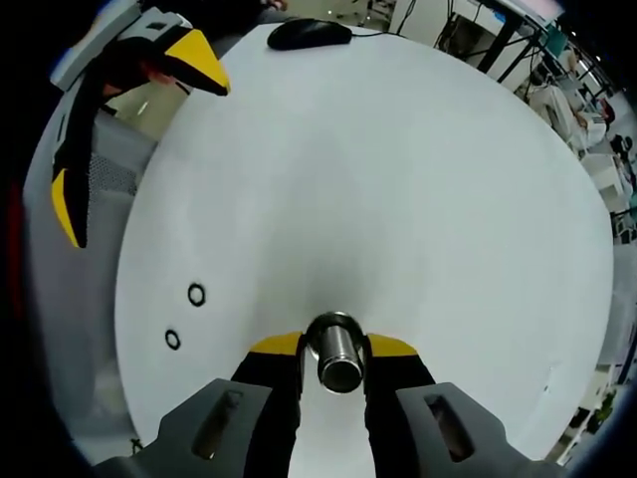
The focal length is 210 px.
- how far pixel (283, 319) from pixel (460, 179)
In millimetres, please.
- 185mm
- Say how far pixel (458, 170) is from pixel (295, 229). In millimetres, please.
- 152mm
- Give a pixel on the large bolt, and its distance along the optical axis in millimetres.
- (338, 363), 74mm
